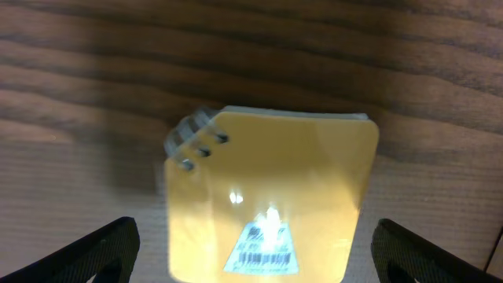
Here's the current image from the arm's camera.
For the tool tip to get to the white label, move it 5 mm right, 16 mm down and 3 mm forward.
